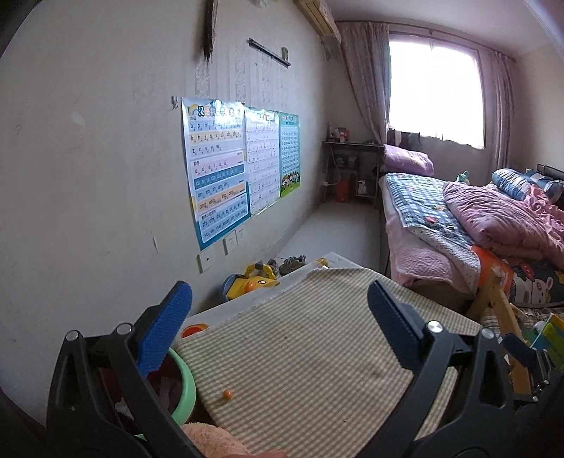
Q: What distance separates the green basin from the camera? If something is missing from the image, reply "None".
A: In camera coordinates, the green basin has a depth of 23.4 centimetres.
Q: Locate any table and estimate the distance from the camera (centimeters). If something is missing from the image, reply "None".
A: (338, 262), 63.6 centimetres
